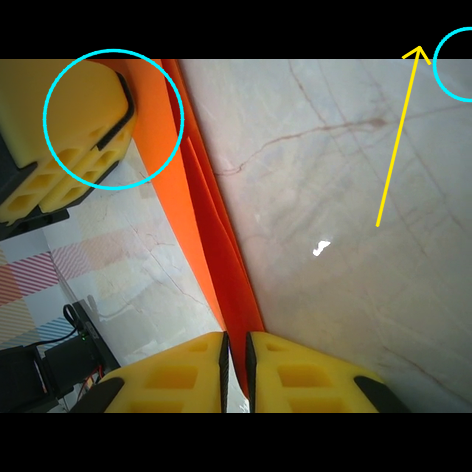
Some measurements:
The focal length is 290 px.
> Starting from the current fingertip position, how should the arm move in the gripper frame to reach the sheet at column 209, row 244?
Left 0.3 inches / up 1.2 inches / forward 0.4 inches
